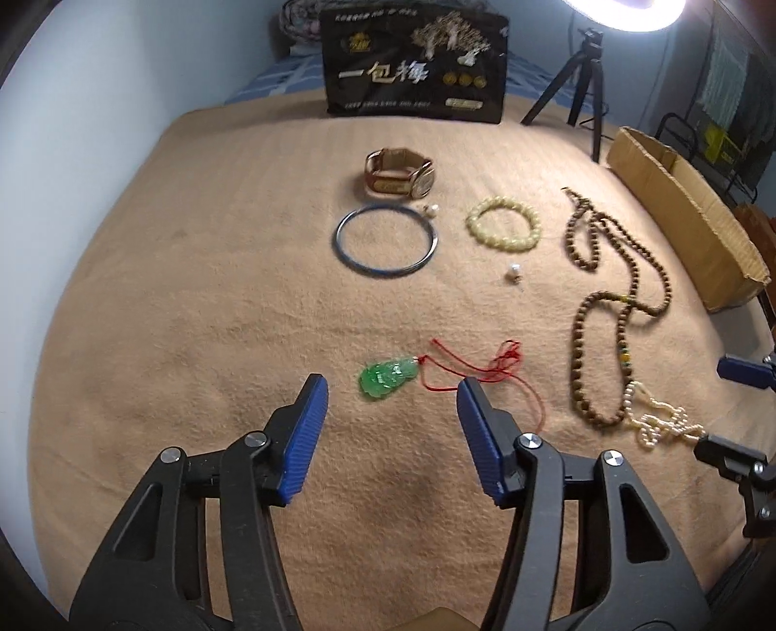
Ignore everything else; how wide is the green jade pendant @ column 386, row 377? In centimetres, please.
It's about 1.6 cm across.
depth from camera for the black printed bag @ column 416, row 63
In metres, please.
Estimated at 0.282 m.
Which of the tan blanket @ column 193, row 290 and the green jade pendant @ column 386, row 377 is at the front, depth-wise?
The closer one is the green jade pendant.
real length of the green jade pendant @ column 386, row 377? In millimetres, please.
My estimate is 31 mm.
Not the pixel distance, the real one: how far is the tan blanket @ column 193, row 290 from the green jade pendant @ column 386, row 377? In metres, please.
It comes to 0.147 m.
